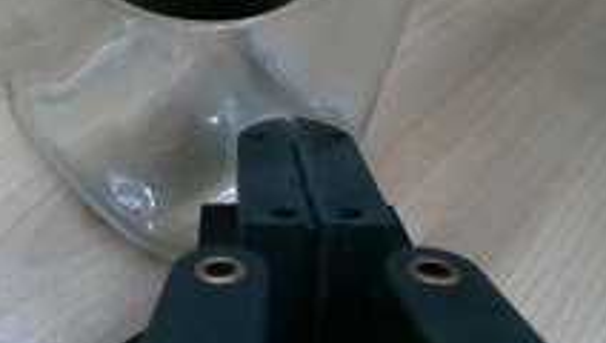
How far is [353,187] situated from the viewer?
3.67 inches

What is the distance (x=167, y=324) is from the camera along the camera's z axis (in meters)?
0.064

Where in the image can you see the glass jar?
[195,67]

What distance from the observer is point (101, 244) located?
0.648ft

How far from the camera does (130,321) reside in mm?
184

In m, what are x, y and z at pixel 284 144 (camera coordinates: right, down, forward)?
(-0.004, -0.005, 0.120)

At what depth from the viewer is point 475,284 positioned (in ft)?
0.244

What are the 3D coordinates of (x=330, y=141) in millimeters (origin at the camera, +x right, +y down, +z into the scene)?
(5, -6, 118)

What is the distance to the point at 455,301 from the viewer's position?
0.071 metres

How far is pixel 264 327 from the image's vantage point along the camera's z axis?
6.5cm

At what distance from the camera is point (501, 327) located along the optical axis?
0.067m

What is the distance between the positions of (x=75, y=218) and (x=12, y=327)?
0.043 m

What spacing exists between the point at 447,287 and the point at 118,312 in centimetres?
13.5

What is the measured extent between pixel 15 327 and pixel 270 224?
4.68 inches
